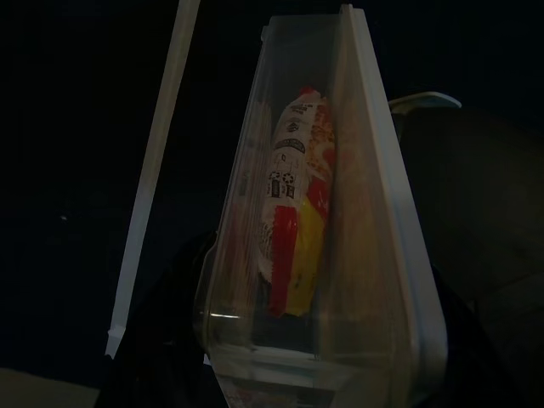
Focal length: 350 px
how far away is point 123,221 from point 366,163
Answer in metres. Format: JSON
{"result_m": 0.579}
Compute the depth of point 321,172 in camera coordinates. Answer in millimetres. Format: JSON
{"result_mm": 131}
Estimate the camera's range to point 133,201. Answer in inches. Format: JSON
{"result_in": 23.6}
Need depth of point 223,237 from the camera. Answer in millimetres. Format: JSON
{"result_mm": 101}
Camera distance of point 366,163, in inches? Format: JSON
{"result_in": 4.2}
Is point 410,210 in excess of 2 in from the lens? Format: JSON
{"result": true}
